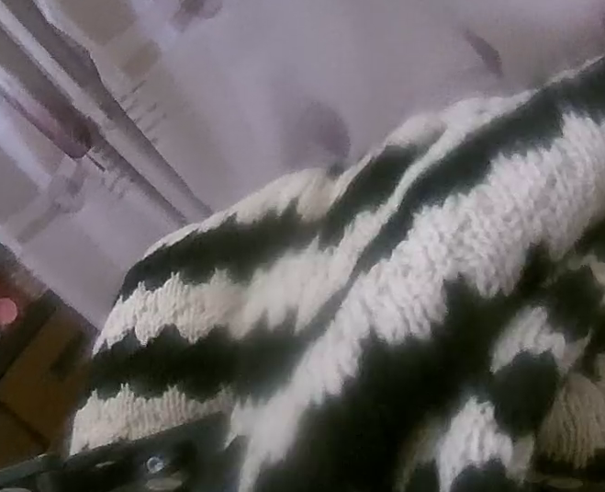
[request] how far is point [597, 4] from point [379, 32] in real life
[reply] It comes to 22.2 centimetres.
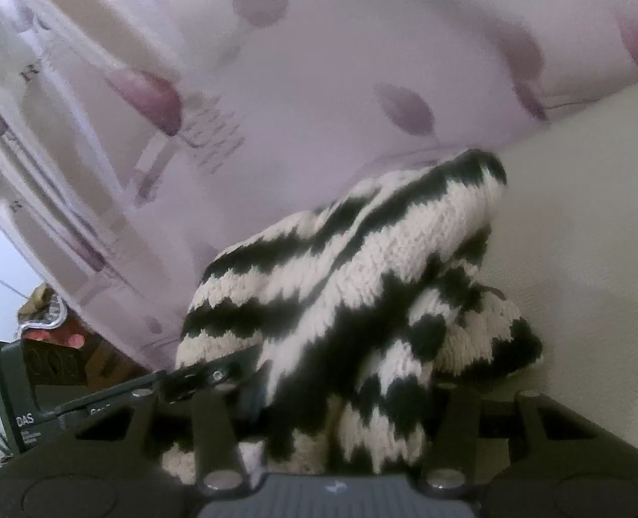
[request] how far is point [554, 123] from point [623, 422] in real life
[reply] It comes to 35.3 centimetres.
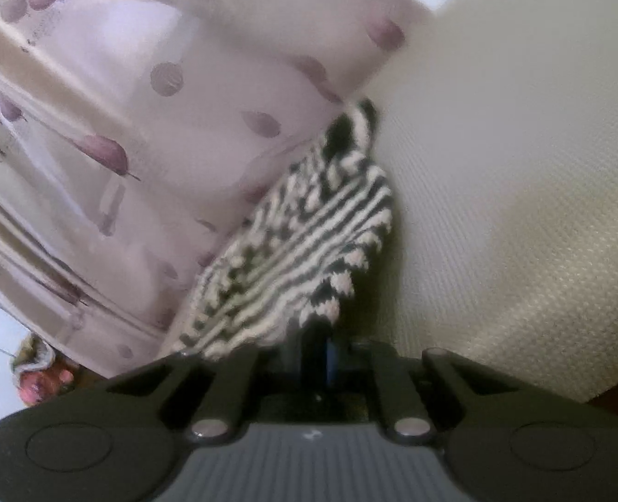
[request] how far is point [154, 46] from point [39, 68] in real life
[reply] It comes to 31.5 centimetres.
